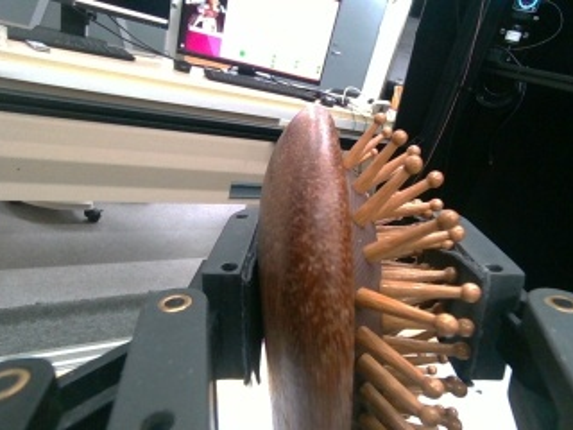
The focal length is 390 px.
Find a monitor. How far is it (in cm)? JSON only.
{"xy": [265, 36], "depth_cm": 154.0}
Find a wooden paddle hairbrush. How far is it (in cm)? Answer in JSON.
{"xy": [344, 237], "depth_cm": 7.2}
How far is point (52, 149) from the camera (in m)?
1.112
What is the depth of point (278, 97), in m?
1.424
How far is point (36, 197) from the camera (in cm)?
115.8
